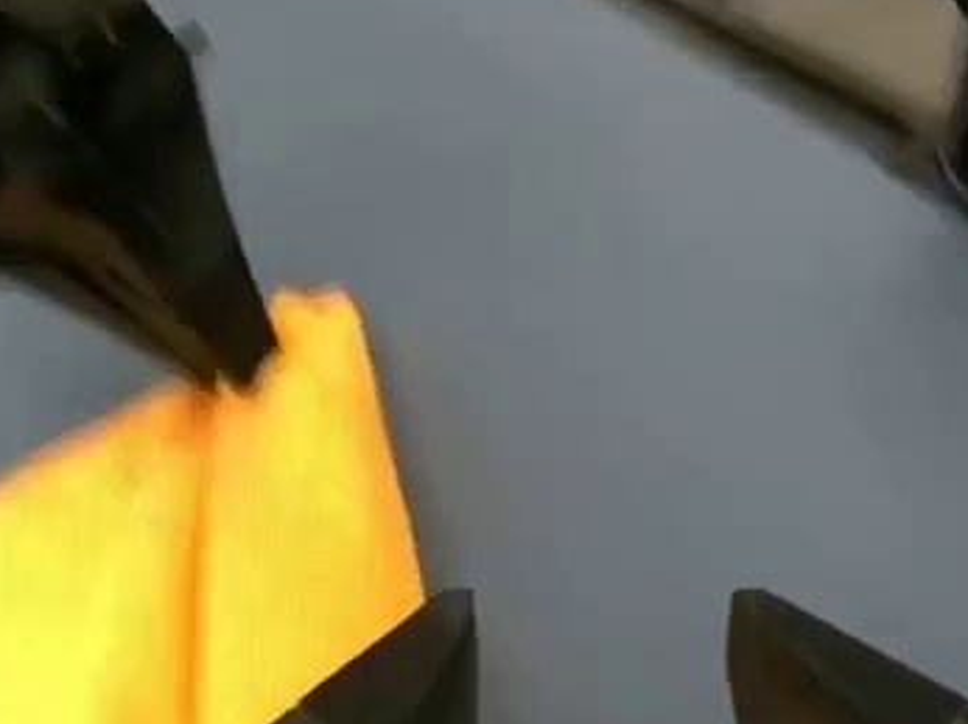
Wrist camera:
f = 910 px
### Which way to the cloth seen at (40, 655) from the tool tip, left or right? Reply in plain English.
Should be left.

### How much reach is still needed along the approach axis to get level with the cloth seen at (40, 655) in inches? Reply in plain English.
Around 3.6 inches forward.

